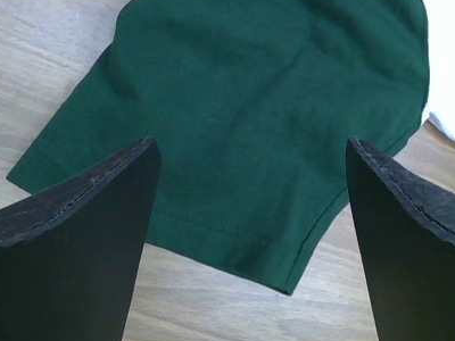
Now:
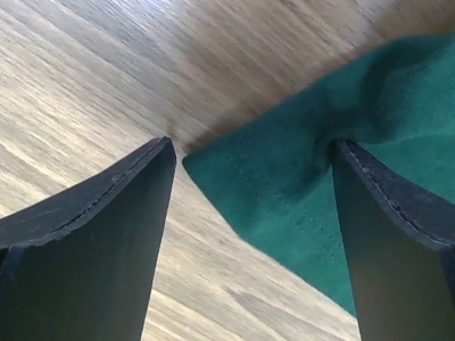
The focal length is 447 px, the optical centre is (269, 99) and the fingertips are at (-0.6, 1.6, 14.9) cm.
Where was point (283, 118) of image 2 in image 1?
[68, 120]
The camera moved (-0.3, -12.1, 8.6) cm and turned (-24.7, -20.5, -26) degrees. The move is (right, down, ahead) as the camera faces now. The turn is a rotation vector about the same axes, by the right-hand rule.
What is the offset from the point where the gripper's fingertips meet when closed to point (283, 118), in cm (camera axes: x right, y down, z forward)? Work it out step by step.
Match in image 1: (68, 120)
Lens distortion: small
With the camera's turn undone = (68, 120) rotated by (24.7, 20.5, 26) degrees = (282, -129)
Parallax in y = -129 - 118 = -247 px
Pixels from centre = -129 - 99 = -228 px
Depth = (focal length * move down - pixels from centre * move ahead) / parallax = (447 * (-12.1) - (-228) * 8.6) / (-247) = (-5408.7 - (-1960.8)) / (-247) = -3447.9 / (-247) = 14.0 cm
Right of the camera = (x - centre x) * depth / focal length = (283 - 269) * 14.0 / 447 = 0.4 cm
Down from the camera = (y - centre y) * depth / focal length = (118 - 99) * 14.0 / 447 = 0.6 cm
Offset = (right, down, depth) - fingertips = (0.4, 0.6, 14.0) - (-0.6, 1.6, 14.9) = (1.0, -1.0, -0.9) cm
Between the fingers? maybe
